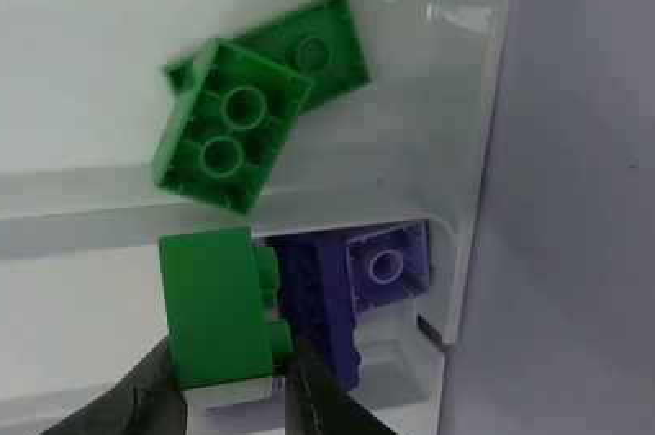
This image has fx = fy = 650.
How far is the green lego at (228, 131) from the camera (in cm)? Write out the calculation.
Real size: about 4.5 cm
Edge pixels: (201, 199), (258, 57)
Size in pixels = sqrt((258 - 201)^2 + (199 - 57)^2) = 153 px
Distance = focal length * real size / size in pixels = 650 * 4.5 / 153 = 19.1 cm
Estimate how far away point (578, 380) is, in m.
0.18
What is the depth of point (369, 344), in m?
0.27
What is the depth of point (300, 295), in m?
0.23
